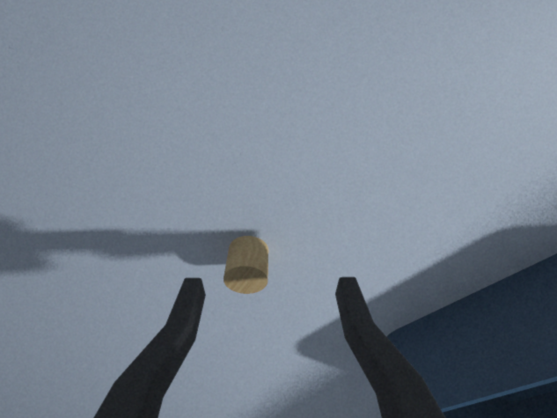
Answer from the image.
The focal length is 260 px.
> Is the cylinder near (246, 265) more distant from the camera than 300 mm?
No.
> depth from camera for pixel (495, 43)
(Unit: millimetres)
103
> Give me the direct distance from pixel (453, 80) to the cylinder near (246, 265). (Unit: millimetres)
128
> How much distance separates the camera from pixel (245, 302)? (Unit: millimetres)
207
